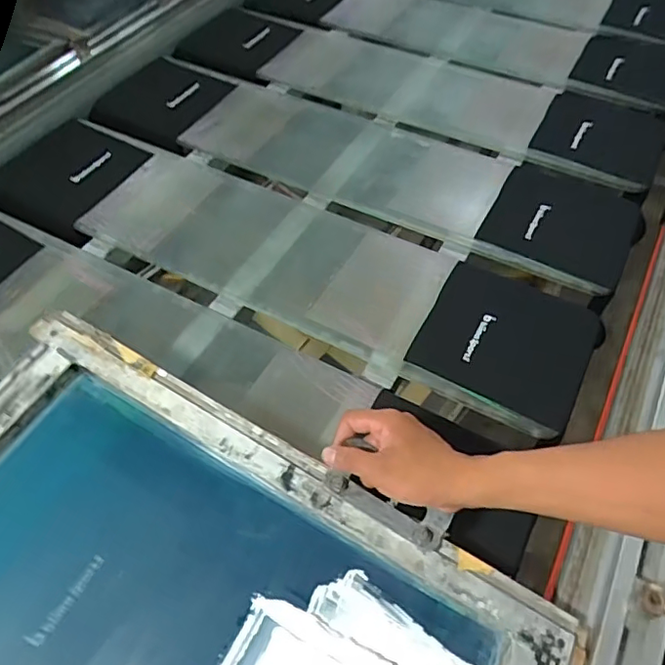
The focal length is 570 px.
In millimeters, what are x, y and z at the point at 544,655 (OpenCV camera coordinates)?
(175, 266, 469)

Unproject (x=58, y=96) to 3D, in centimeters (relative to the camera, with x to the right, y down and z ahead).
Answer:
(-50.8, -43.9, 105.2)

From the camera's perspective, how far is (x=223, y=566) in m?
0.51

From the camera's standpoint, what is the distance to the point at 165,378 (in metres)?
0.57

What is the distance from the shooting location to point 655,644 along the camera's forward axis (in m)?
0.46

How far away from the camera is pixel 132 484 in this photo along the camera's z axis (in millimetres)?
532

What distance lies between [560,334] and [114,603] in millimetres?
622

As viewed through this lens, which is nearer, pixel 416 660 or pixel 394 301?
pixel 416 660

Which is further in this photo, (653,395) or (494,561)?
(653,395)

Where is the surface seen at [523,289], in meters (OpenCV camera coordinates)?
(0.258, -0.058, 0.752)

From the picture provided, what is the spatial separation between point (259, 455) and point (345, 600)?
0.15 m

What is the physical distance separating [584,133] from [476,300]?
0.38 m

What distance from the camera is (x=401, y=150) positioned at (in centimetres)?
91.4

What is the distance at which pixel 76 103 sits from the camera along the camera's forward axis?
1040 millimetres

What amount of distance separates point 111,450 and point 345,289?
1.131 ft

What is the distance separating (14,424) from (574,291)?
0.66m

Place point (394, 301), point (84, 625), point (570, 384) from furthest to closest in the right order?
point (570, 384)
point (394, 301)
point (84, 625)

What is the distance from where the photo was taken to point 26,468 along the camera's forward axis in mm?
518

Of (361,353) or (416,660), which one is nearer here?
(416,660)

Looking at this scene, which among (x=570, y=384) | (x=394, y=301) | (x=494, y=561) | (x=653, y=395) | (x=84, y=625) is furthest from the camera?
(x=570, y=384)

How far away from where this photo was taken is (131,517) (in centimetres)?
52.0

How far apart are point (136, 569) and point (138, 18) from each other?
3.773ft

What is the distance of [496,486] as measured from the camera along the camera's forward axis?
44.9cm
